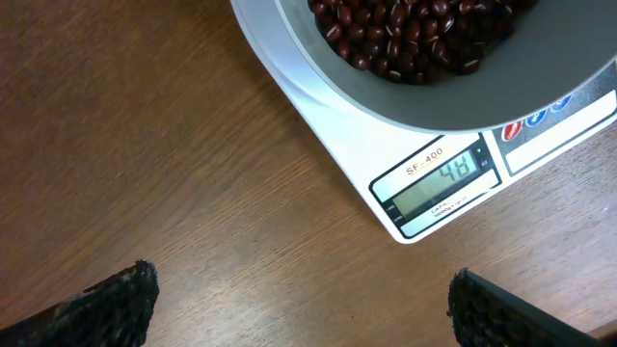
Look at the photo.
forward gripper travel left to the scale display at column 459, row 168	9.4 centimeters
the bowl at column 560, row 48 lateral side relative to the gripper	right
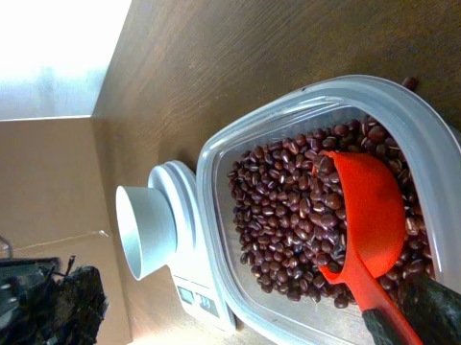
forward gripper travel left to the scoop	3.6 centimeters
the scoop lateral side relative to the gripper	right
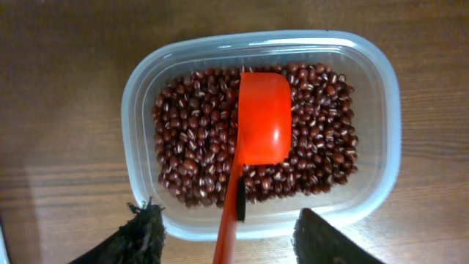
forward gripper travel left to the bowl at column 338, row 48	7.7 centimeters
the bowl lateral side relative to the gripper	right
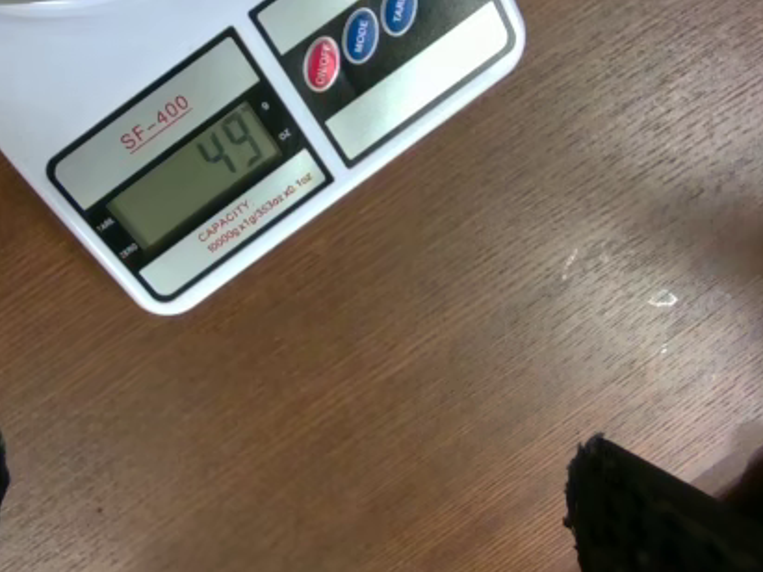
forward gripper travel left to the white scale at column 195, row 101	10.7 centimeters
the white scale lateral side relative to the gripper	left
